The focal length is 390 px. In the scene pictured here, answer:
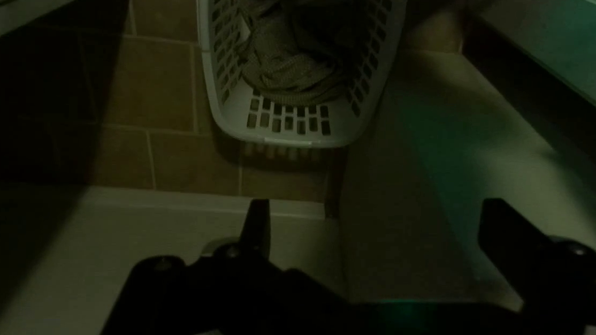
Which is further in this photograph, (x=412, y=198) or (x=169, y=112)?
(x=169, y=112)

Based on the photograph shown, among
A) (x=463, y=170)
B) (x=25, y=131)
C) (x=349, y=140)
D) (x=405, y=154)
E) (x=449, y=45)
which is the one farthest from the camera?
(x=25, y=131)

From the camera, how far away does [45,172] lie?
1384mm

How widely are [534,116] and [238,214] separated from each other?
971 mm

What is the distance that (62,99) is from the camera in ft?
4.006

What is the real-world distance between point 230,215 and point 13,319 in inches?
26.22

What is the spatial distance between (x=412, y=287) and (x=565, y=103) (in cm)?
62.2

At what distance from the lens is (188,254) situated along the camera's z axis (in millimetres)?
1256

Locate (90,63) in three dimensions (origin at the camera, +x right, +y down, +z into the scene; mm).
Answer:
(-605, -304, 1150)

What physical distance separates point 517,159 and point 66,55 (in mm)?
1188

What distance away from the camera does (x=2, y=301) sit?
3.506ft

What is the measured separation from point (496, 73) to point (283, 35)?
58.2cm

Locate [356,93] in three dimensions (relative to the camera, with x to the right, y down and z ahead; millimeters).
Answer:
(157, -199, 1046)

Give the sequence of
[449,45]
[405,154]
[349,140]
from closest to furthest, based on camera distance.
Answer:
[405,154], [349,140], [449,45]

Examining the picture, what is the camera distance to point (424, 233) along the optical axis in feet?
2.062

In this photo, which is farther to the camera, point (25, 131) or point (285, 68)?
point (25, 131)

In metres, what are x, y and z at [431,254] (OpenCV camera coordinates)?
(0.202, 0.133, 0.594)

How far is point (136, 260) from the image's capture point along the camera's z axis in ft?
3.989

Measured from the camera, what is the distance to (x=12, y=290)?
109.8cm

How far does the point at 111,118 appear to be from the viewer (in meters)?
1.262

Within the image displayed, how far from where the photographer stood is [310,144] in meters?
1.040

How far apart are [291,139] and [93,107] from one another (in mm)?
667

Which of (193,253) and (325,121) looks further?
(193,253)
